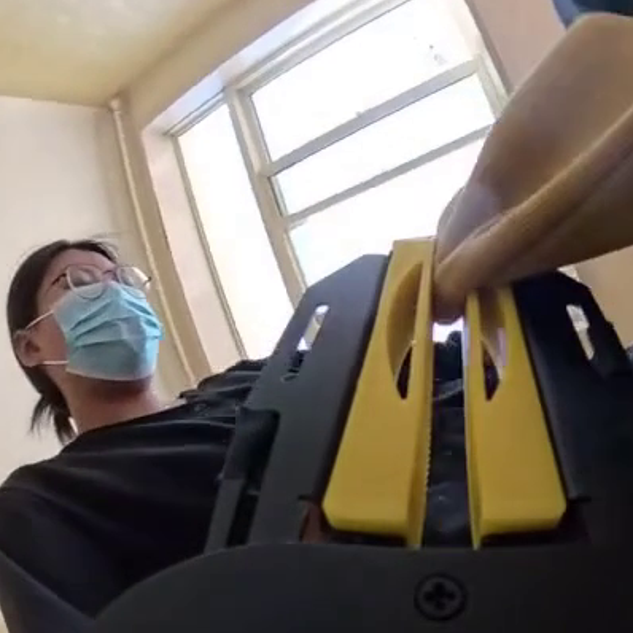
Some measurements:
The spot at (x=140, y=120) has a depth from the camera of 8 feet.
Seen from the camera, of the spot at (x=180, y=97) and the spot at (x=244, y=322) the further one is the spot at (x=244, y=322).
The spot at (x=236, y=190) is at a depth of 8 feet.
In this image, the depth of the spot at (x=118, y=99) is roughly 8 feet.
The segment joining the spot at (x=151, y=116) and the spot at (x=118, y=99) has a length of 1 foot.
